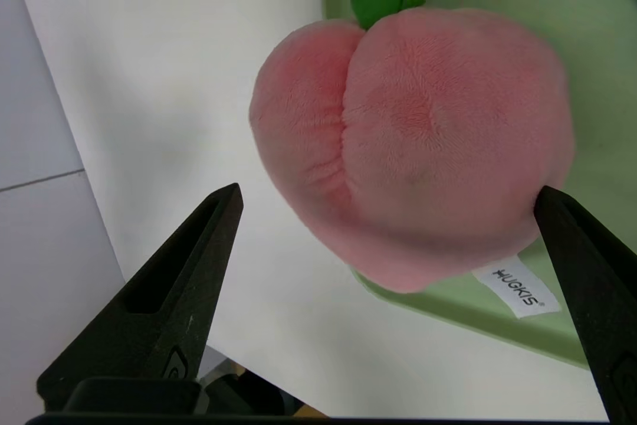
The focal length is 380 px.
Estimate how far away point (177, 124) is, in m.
0.331
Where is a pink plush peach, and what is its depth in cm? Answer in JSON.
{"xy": [411, 113], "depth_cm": 11.5}
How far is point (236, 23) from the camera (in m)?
0.250
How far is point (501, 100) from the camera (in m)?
0.114
